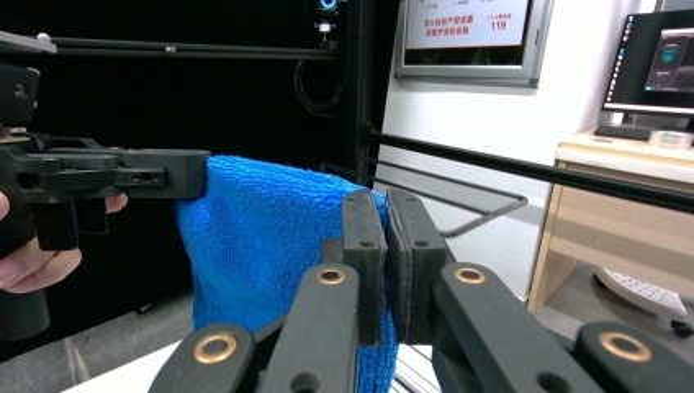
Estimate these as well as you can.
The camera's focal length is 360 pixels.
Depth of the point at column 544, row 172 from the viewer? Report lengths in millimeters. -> 991 millimeters
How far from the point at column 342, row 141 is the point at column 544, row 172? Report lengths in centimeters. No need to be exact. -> 90 centimeters
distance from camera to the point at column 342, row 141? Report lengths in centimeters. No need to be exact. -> 167 centimeters
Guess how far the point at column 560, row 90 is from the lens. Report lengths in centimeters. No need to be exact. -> 124 centimeters
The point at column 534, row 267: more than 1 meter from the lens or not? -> Yes
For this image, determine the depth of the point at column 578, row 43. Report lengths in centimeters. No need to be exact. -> 123 centimeters
